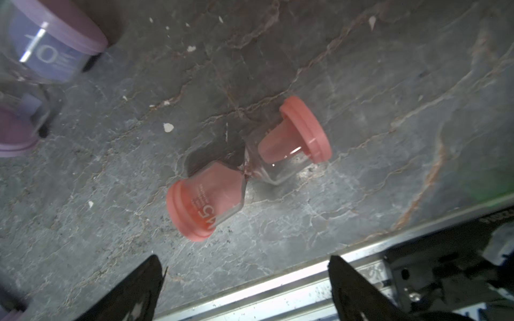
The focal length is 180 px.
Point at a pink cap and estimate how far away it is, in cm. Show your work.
Location: (295, 109)
Opposite edges: (300, 134), (318, 122)
Span in pixels = √((318 − 300)² + (134 − 122)²) = 22 px
True span ≈ 1.2 cm
Depth = focal length × true span ÷ span in pixels = 180 × 1.2 ÷ 22 = 9.8 cm
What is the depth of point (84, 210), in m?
0.160
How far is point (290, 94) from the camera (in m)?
0.133
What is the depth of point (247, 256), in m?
0.167
